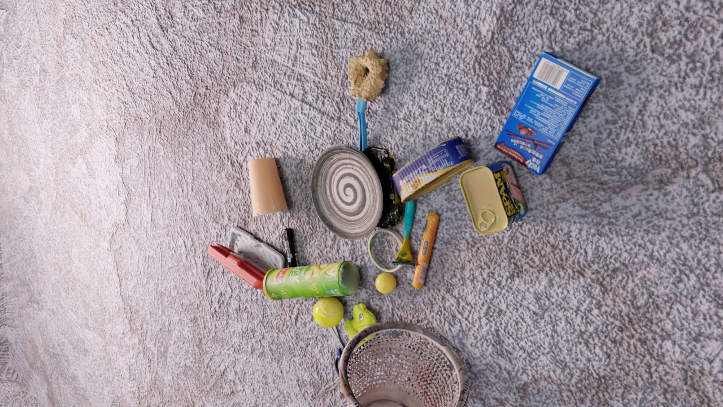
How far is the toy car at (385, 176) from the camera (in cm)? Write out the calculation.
Edges: (376, 146), (392, 227)
Actual size ≈ 15.1 cm
Size in the image = √((392 - 376)² + (227 - 146)²) = 83 px
Focal length ≈ 520 px
Depth = focal length × actual size / size in the image = 520 × 15.1 / 83 = 94.6 cm
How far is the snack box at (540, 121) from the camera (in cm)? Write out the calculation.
Edges: (573, 65), (515, 161)
Actual size ≈ 16.3 cm
Size in the image = √((573 - 515)² + (161 - 65)²) = 112 px
Depth = focal length × actual size / size in the image = 520 × 16.3 / 112 = 75.7 cm
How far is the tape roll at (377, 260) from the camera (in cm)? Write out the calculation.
Edges: (385, 228), (385, 272)
Actual size ≈ 8.4 cm
Size in the image = 272 - 228 = 44 px
Depth = focal length × actual size / size in the image = 520 × 8.4 / 44 = 99.3 cm
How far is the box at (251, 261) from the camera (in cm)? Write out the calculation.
Edges: (230, 227), (284, 266)
Actual size ≈ 15.9 cm
Size in the image = √((284 - 230)² + (266 - 227)²) = 67 px
Depth = focal length × actual size / size in the image = 520 × 15.9 / 67 = 123.4 cm
